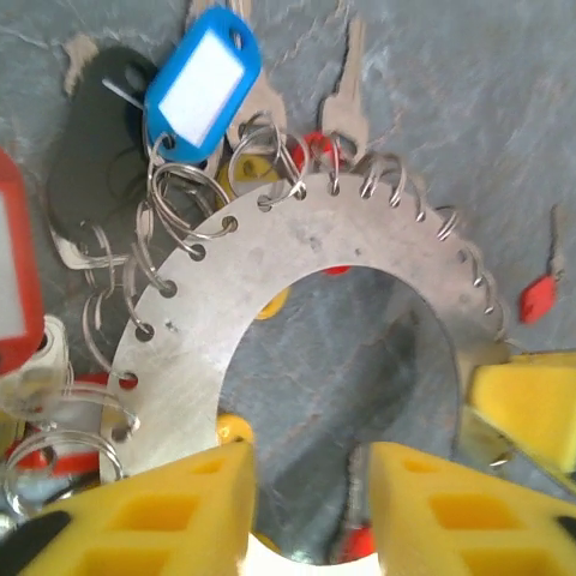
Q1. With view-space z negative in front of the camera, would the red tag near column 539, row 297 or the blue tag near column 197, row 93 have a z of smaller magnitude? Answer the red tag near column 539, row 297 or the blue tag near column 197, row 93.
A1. the blue tag

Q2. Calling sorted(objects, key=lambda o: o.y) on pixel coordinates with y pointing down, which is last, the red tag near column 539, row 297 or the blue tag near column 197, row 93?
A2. the red tag

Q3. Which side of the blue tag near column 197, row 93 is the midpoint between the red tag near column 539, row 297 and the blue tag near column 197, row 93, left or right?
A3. right

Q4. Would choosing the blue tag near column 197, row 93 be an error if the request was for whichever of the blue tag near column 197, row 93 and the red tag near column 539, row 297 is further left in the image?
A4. no

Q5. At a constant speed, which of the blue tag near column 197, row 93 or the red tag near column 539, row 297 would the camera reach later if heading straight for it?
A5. the red tag

